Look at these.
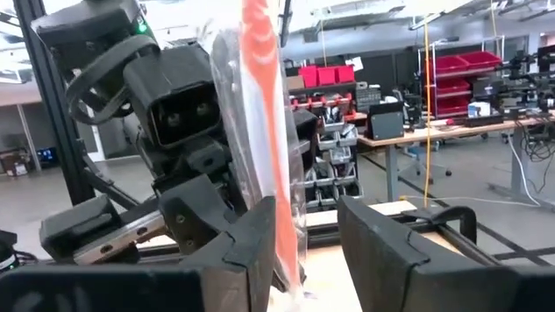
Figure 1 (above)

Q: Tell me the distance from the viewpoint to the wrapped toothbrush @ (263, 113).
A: 11.9 cm
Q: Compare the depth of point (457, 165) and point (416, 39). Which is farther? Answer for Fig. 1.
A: point (416, 39)
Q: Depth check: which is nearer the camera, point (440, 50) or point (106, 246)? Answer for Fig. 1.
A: point (106, 246)
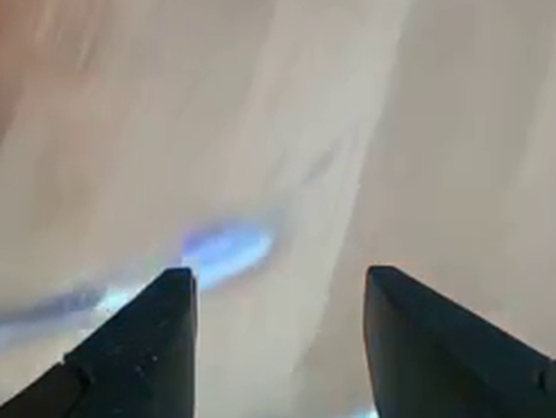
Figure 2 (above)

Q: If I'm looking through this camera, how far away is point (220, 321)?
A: 25.5 cm
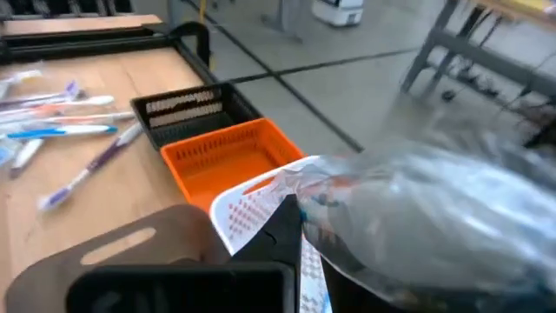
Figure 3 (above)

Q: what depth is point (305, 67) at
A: 253.6 cm
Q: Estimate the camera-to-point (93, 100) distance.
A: 43.9 cm
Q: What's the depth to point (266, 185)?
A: 28.7 cm
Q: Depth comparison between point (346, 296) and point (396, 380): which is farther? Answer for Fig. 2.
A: point (346, 296)
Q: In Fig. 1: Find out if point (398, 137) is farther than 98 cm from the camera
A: yes
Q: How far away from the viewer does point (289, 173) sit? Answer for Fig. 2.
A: 25.5 cm
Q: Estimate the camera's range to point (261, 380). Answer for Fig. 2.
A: 24.9 cm
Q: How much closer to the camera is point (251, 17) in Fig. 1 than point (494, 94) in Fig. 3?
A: 206.2 cm
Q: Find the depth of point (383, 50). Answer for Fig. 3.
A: 314.3 cm
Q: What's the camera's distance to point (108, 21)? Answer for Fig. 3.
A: 63.1 cm
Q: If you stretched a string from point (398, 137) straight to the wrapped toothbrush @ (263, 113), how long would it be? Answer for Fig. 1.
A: 220.4 cm
